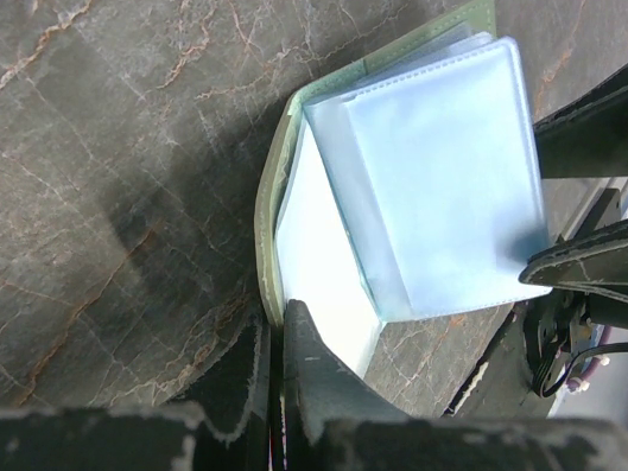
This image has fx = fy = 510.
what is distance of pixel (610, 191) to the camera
Approximately 0.454 m
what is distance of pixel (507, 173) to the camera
Approximately 0.168 m
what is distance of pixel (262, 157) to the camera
Approximately 0.160 m
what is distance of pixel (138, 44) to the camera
Approximately 0.125 m
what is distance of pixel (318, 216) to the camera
Approximately 0.172 m
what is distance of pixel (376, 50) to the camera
Approximately 0.184 m
